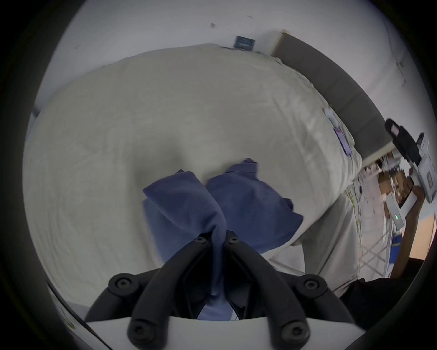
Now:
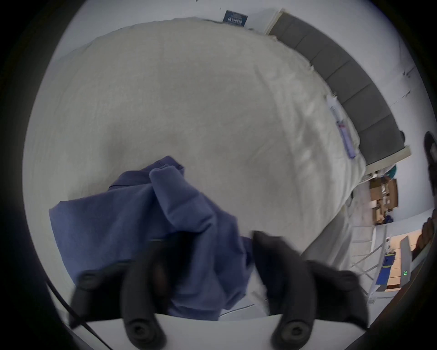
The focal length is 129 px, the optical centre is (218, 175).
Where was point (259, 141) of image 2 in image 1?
[283, 150]
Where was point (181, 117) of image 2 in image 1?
[245, 139]
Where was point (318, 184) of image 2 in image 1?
[321, 174]
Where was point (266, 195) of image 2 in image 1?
[291, 179]
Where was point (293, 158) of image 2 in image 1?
[302, 159]
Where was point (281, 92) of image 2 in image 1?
[291, 115]
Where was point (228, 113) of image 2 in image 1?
[266, 136]
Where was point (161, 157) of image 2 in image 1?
[241, 161]
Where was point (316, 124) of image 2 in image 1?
[316, 134]
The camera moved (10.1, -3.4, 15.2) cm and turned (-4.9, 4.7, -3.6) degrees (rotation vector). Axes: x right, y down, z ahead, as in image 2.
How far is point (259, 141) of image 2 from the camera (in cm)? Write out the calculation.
In image 1: (283, 150)
Lens distortion: too large to triangulate
Estimated depth ≈ 19.6 cm
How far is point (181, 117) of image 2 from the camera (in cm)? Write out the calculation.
In image 1: (245, 139)
Lens distortion: too large to triangulate
Estimated depth ≈ 16.3 cm
